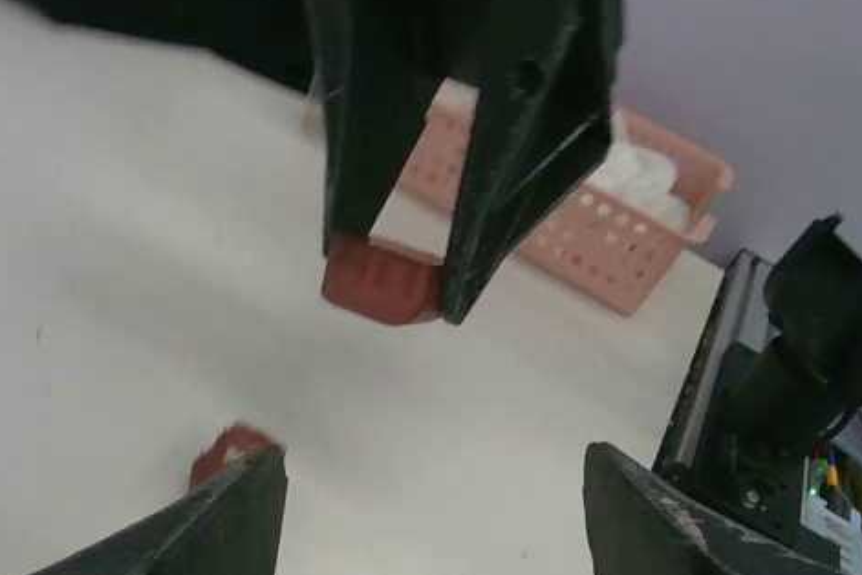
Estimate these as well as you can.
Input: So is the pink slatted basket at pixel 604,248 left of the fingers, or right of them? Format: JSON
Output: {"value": "right"}
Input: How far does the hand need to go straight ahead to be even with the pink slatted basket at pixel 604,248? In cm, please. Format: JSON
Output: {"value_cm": 33.3}
